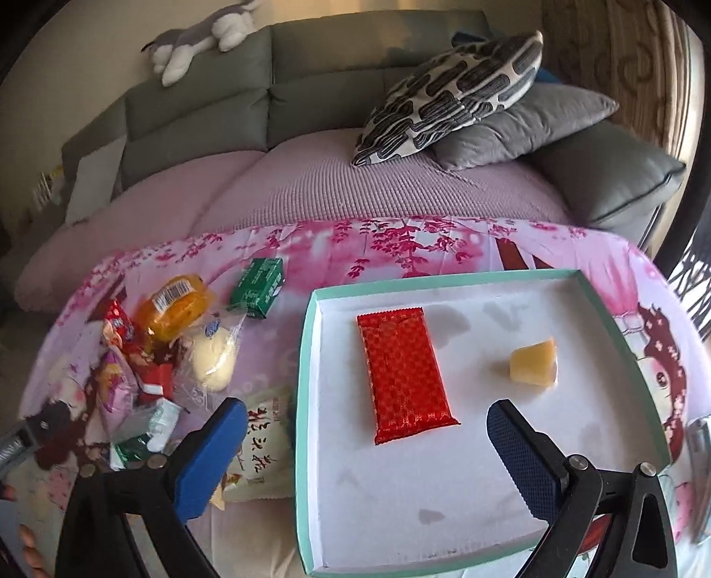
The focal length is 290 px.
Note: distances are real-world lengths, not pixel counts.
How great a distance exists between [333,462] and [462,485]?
0.094 m

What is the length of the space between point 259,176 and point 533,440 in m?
0.645

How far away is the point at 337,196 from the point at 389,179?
0.306ft

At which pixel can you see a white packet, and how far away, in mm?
(261, 447), 178 mm

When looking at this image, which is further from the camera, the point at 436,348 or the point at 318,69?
the point at 318,69

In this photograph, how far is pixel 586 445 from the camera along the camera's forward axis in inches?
5.87

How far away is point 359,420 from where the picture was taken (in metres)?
0.201

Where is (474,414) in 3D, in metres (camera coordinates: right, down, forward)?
(0.091, 0.094, 0.191)

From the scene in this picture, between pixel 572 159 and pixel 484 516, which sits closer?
pixel 484 516

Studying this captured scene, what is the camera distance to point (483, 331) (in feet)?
0.802

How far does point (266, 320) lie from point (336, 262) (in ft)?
0.339

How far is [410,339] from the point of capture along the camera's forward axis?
236mm

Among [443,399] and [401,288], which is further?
[401,288]

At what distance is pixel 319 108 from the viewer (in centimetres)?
79.8

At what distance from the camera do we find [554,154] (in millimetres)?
428

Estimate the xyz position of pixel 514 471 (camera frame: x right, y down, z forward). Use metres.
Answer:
(0.053, 0.059, 0.070)

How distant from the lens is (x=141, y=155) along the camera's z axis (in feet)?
2.896

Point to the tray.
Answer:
(308, 360)

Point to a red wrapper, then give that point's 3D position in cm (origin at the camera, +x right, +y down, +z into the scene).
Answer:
(405, 372), at (3.8, 6.4, 21.3)

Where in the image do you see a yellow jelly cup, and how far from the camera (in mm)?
(534,363), 179 mm

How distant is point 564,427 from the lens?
0.166 meters
